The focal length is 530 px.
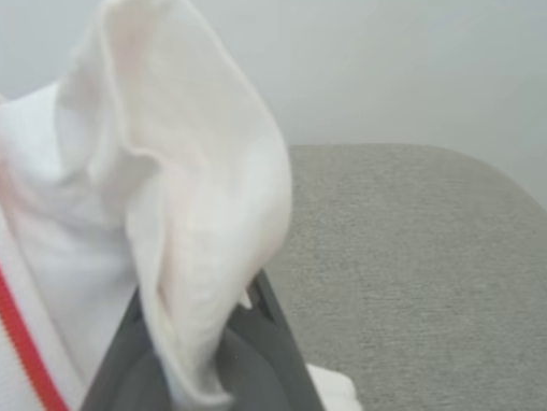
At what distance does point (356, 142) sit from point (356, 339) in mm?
340

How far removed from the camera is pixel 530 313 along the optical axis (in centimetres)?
26.0

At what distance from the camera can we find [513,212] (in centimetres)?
33.3

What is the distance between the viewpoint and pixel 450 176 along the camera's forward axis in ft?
1.194

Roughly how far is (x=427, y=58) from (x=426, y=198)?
0.221 m

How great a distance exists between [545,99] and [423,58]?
14.1 centimetres

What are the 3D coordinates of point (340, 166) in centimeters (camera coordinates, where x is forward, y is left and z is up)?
(36.3, -4.4, 2.7)

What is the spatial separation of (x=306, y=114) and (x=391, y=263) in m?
0.272

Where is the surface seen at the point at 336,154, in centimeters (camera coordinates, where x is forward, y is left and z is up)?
(37.7, -4.4, 3.6)

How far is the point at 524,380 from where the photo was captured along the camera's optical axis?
0.744 ft

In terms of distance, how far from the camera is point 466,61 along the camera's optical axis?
516mm

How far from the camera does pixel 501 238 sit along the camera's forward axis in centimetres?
30.9

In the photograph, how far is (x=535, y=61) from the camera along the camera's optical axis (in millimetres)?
527

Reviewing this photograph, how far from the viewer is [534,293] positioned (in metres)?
0.272

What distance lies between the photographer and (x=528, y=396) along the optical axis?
22.0 cm

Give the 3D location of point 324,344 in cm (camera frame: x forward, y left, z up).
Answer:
(23.0, -2.2, -6.1)
